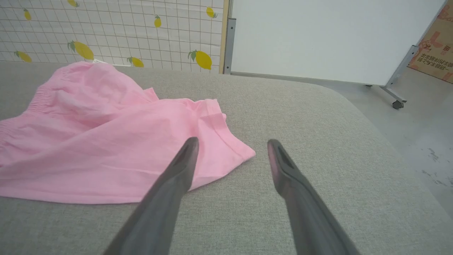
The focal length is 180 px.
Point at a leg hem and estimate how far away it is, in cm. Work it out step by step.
Location: (230, 140)
Endpoints: (207, 103), (248, 159)
Span in the image = √((248 − 207)² + (159 − 103)²) = 69 px
Real span ≈ 9.5 cm
Depth = focal length × real span / span in the image = 180 × 9.5 / 69 = 24.8 cm
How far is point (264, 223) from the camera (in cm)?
17.4
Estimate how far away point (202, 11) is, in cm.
74.8
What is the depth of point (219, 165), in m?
0.20
